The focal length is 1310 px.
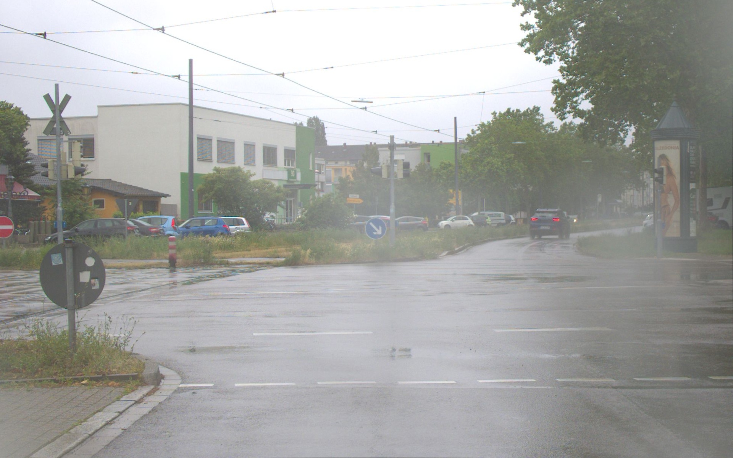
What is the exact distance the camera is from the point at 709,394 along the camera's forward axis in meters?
10.7

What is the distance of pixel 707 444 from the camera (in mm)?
8500

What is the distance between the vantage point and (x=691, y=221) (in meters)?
46.1

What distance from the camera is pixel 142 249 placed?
4122cm

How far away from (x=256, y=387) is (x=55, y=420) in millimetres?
2190

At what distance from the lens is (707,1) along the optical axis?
52950 millimetres

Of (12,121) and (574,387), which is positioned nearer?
(574,387)

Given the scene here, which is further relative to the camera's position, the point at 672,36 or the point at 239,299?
the point at 672,36

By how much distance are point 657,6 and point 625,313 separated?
108 feet

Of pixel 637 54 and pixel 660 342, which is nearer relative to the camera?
pixel 660 342

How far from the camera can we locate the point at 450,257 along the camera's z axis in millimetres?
38342

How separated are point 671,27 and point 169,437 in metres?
43.0

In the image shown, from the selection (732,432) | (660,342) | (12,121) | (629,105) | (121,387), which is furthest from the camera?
(12,121)

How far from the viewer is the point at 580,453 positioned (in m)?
8.04

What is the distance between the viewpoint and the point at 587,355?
13692 mm

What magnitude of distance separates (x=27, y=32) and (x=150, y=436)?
117 inches

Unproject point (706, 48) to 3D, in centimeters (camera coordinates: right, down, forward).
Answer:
(1277, -652, 4874)

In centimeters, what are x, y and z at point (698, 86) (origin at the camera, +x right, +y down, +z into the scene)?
(1356, -554, 5300)

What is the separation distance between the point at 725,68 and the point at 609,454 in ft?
150

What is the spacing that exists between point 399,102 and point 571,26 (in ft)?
54.1

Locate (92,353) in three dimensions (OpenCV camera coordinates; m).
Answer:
(-2.40, 1.13, 11.54)

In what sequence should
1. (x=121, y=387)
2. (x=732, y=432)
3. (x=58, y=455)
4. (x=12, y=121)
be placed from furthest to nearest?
(x=12, y=121) > (x=121, y=387) > (x=732, y=432) > (x=58, y=455)

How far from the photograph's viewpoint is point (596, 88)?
56948 mm
